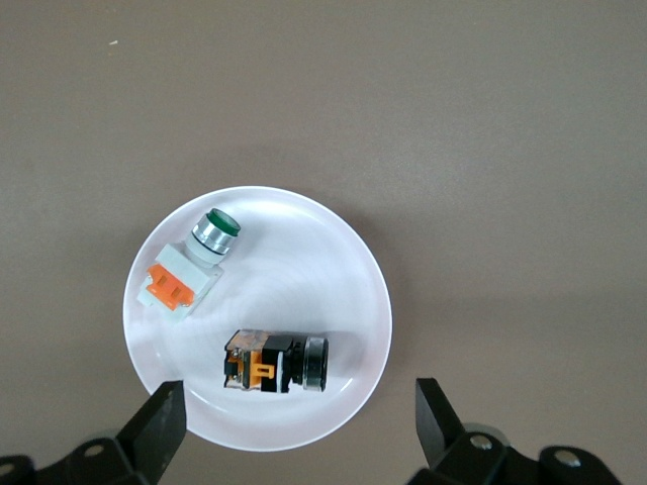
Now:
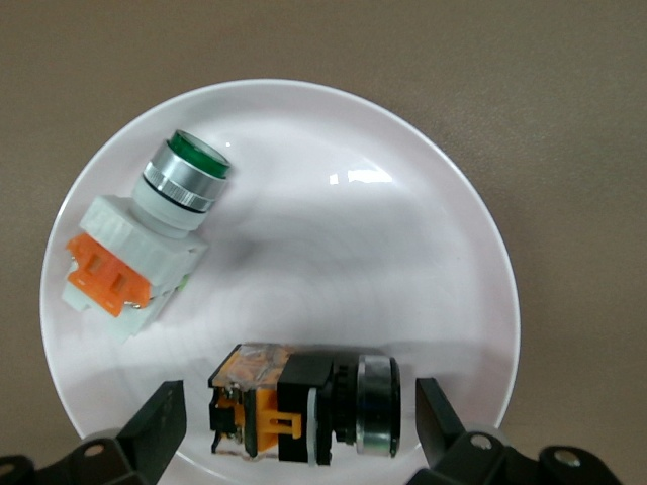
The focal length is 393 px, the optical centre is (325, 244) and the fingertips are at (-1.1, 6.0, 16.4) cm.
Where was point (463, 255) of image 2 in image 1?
[367, 284]
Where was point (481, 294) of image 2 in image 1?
[375, 306]
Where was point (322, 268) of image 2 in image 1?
[289, 287]
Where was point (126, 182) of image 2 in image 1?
[179, 233]
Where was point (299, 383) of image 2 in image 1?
[274, 349]
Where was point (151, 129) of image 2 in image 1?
[196, 206]
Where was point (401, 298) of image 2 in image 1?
[333, 306]
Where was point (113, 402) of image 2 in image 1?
[161, 365]
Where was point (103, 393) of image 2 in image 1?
[155, 358]
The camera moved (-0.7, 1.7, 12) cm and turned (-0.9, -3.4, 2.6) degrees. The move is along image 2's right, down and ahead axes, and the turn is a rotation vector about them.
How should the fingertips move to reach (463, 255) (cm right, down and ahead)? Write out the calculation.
Same point in image 1: (367, 284)
Lens distortion: small
Corrected for the turn = (367, 284) rotated by (0.9, 3.4, -2.6) degrees = (392, 276)
Shift in x = 392 - 463 = -71 px
Pixels from centre = 392 - 325 = 67 px
Depth = (focal length * move right - pixels from centre * move ahead) / shift = (393 * (-0.7) - 67 * 12) / (-71) = (-275.1 - 804) / (-71) = -1079.1 / (-71) = 15.2 cm
Right of the camera = (x - centre x) * depth / focal length = (463 - 325) * 15.2 / 393 = 5.3 cm
Down from the camera = (y - centre y) * depth / focal length = (255 - 244) * 15.2 / 393 = 0.4 cm
From the fingertips = (right, down, depth) - fingertips = (5.3, 0.4, 15.2) - (-1.1, 6.0, 16.4) = (6.4, -5.6, -1.2) cm
Between the fingers? no
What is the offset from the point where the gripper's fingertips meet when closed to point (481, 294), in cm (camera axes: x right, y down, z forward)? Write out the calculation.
Same point in image 1: (375, 306)
Lens distortion: small
Corrected for the turn = (375, 306) rotated by (0.9, 3.4, -2.6) degrees = (401, 297)
Shift in x = 401 - 481 = -80 px
Pixels from centre = 401 - 325 = 76 px
Depth = (focal length * move right - pixels from centre * move ahead) / shift = (393 * (-0.7) - 76 * 12) / (-80) = (-275.1 - 912) / (-80) = -1187.1 / (-80) = 14.8 cm
Right of the camera = (x - centre x) * depth / focal length = (481 - 325) * 14.8 / 393 = 5.9 cm
Down from the camera = (y - centre y) * depth / focal length = (294 - 244) * 14.8 / 393 = 1.9 cm
From the fingertips = (right, down, depth) - fingertips = (5.9, 1.9, 14.8) - (-1.1, 6.0, 16.4) = (7.0, -4.1, -1.6) cm
Between the fingers? no
